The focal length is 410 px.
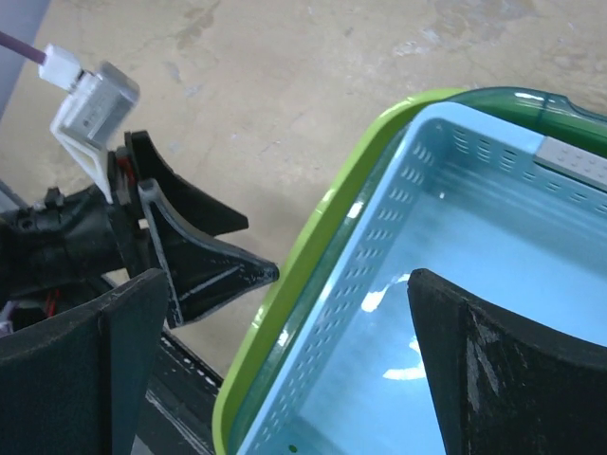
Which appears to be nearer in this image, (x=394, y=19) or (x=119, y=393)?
(x=119, y=393)

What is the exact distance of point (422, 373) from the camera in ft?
1.129

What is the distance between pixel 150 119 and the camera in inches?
19.63

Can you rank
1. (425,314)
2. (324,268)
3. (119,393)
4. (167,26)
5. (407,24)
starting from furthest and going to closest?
(167,26), (407,24), (324,268), (425,314), (119,393)

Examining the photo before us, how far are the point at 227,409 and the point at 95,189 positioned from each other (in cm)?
19.9

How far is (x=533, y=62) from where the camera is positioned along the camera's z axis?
341 mm

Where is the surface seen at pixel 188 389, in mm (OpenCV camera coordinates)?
(-124, 174, 436)

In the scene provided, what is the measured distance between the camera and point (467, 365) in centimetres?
10.2

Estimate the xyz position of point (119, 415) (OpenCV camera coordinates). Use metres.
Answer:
(-0.048, 0.049, 0.105)

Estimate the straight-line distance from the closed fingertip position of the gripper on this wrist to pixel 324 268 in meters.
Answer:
0.149

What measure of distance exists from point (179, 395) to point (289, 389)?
0.198 m

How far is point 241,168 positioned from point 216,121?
0.065 m

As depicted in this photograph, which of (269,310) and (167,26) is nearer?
(269,310)

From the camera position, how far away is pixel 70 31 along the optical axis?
57.6 cm

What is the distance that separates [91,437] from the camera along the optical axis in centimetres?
9.1

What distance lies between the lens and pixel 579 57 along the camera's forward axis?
0.328 meters

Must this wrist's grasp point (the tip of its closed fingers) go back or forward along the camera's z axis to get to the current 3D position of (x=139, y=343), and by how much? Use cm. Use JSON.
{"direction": "back", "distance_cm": 3.0}

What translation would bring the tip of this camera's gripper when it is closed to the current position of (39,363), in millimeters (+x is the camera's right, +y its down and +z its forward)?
(-42, 7, -77)

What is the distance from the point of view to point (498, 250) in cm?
33.6

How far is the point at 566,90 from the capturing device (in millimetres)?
329

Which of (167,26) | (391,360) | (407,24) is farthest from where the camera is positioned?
(167,26)

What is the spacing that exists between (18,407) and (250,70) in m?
0.431

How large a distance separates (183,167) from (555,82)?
1.211 ft

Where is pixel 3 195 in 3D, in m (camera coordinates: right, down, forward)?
(-0.449, -0.048, 0.597)

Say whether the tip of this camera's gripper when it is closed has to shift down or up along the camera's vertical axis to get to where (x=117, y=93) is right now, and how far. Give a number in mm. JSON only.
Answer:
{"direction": "up", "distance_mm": 91}

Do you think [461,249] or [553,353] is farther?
[461,249]

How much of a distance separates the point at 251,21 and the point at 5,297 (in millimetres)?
365
